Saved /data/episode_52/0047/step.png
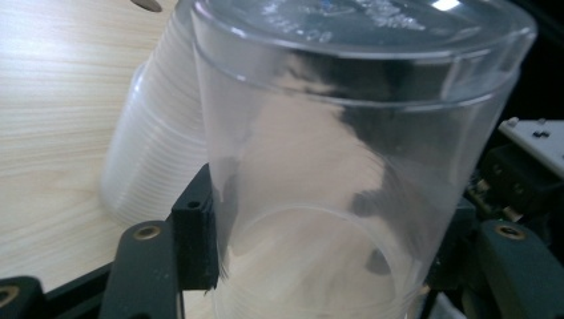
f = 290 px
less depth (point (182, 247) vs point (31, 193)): point (182, 247)
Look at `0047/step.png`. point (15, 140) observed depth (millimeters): 185
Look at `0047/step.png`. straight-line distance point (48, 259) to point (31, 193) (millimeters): 44
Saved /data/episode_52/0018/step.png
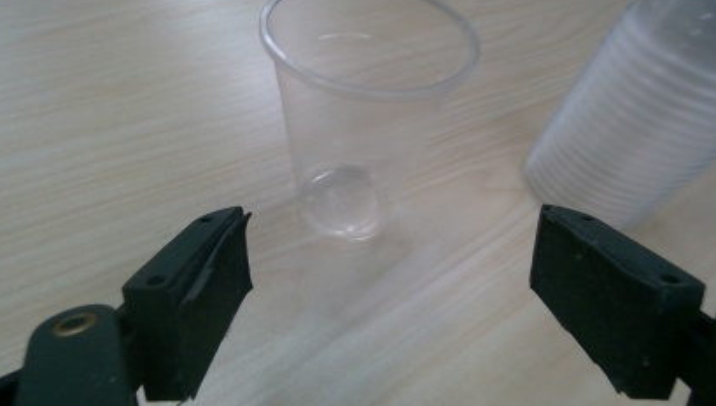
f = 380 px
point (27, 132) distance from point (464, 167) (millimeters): 240
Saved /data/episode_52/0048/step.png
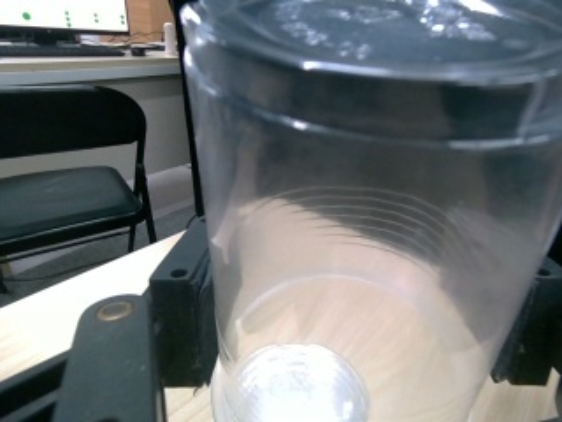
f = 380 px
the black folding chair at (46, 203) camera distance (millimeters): 1108
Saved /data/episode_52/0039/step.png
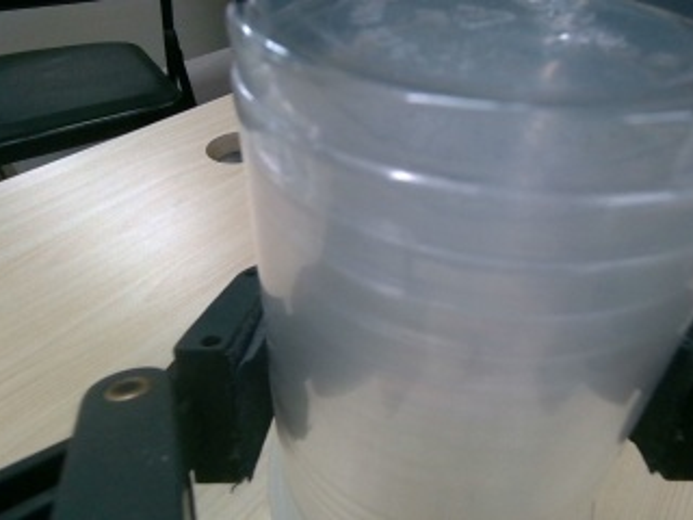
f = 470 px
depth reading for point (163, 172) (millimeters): 364
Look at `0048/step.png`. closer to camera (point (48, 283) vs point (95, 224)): point (95, 224)
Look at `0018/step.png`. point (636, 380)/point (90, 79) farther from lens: point (90, 79)
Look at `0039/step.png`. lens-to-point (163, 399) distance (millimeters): 66
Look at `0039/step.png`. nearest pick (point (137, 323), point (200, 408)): point (200, 408)
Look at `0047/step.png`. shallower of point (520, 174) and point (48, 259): point (48, 259)
